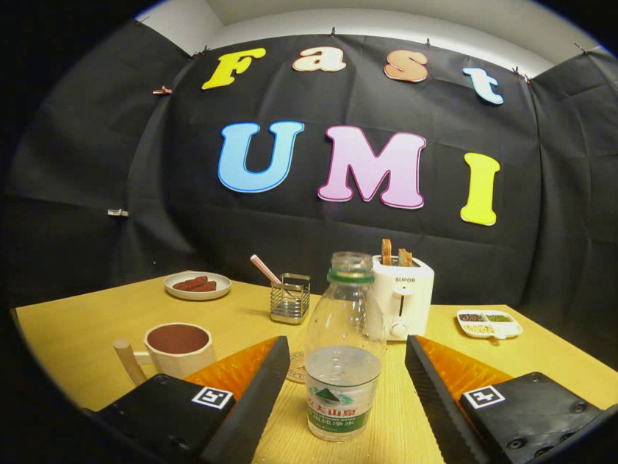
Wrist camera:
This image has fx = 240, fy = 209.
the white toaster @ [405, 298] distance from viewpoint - 36.4cm.
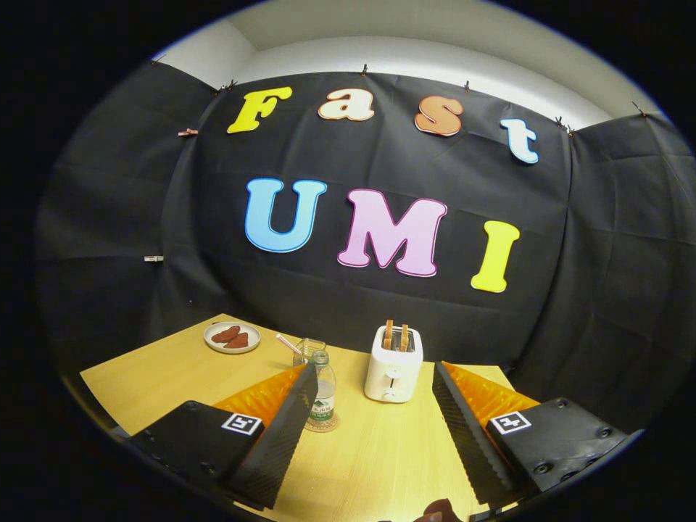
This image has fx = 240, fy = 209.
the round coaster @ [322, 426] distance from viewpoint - 35.7cm.
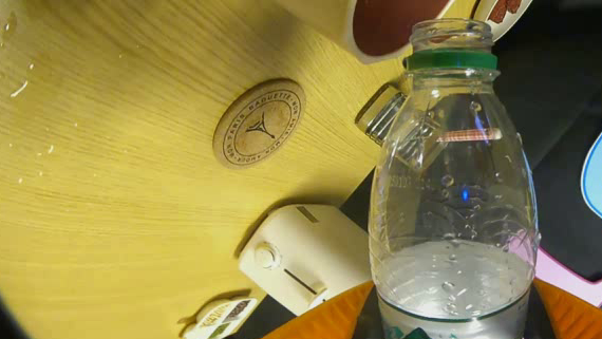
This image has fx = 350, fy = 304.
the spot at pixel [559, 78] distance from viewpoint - 53.7cm.
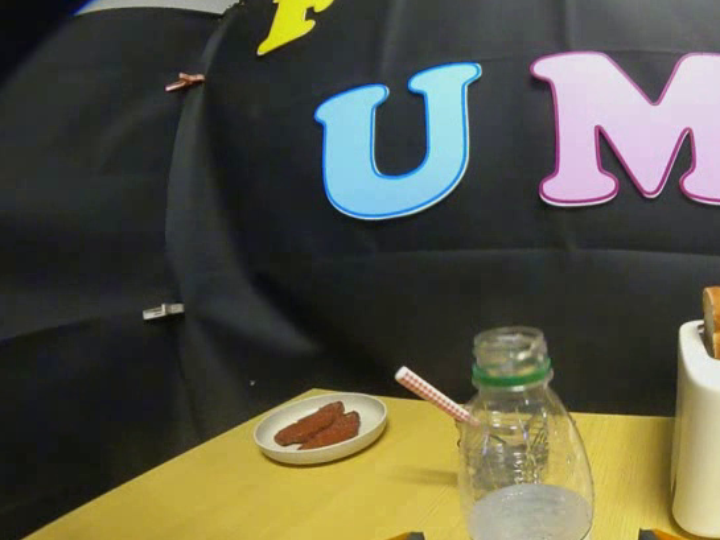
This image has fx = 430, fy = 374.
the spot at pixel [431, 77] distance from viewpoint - 68.1cm.
